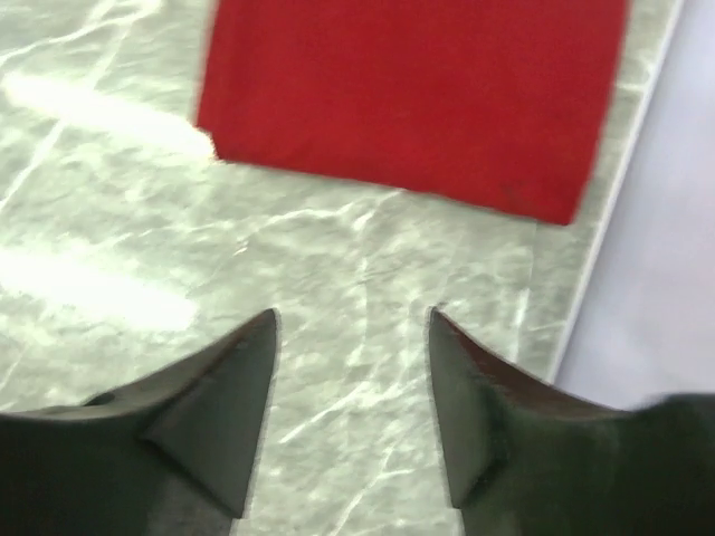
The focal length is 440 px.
Question: Is the t-shirt at (415, 94) still farther away than 80 mm along the line the tool tip is pointing? Reply YES or NO.
Answer: YES

Question: How far left or right of the fingertips is the t-shirt at (415, 94) in millimeters? A rough figure will do. Reply in plain English.
Answer: That's 37 mm to the right.

